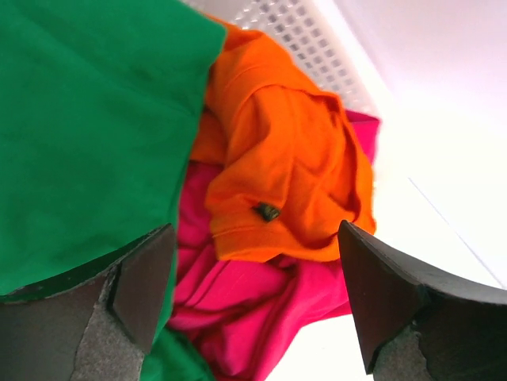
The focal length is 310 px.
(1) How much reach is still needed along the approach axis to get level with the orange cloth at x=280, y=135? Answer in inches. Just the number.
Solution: 2.3
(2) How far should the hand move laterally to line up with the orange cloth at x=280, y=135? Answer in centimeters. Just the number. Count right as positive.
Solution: 1.5
